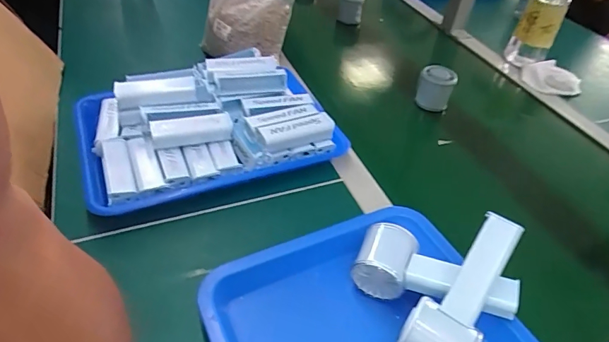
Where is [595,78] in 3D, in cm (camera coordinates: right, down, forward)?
(63.3, -20.1, 93.4)

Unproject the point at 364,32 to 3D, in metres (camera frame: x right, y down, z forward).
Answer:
(0.142, -0.329, 1.022)

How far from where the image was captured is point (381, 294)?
42.8 cm

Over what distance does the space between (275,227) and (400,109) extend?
37.0 cm

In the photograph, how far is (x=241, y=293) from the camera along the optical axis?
42.9 centimetres

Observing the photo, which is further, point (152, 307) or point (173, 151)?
point (173, 151)

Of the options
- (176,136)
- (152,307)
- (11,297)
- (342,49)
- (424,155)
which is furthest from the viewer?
(342,49)

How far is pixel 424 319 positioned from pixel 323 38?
0.924m

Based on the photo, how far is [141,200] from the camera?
0.503m

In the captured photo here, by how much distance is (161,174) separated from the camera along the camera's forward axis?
51.8 cm

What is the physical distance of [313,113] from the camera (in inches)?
23.14

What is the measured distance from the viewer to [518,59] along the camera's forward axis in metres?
0.887

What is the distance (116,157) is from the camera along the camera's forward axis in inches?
21.27

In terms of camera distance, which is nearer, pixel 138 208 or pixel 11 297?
pixel 11 297

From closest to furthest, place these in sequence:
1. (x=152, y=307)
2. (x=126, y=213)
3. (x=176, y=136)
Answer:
(x=152, y=307) → (x=126, y=213) → (x=176, y=136)

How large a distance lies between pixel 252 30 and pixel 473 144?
0.449 meters

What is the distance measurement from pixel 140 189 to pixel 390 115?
0.475m

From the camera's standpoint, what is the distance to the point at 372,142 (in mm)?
871

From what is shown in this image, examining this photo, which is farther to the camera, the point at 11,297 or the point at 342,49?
the point at 342,49

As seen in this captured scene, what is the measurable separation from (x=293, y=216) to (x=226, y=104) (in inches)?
7.69

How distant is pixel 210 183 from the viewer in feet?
1.746

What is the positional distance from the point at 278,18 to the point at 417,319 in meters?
0.540

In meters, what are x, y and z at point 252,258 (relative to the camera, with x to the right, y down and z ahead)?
(-0.053, 0.088, 0.435)
